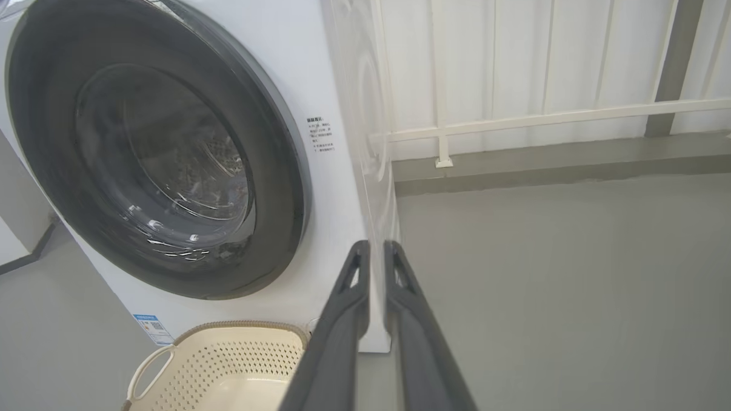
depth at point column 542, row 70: 1170 mm.
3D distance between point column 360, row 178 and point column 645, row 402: 589 mm.
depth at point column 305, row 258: 499 mm.
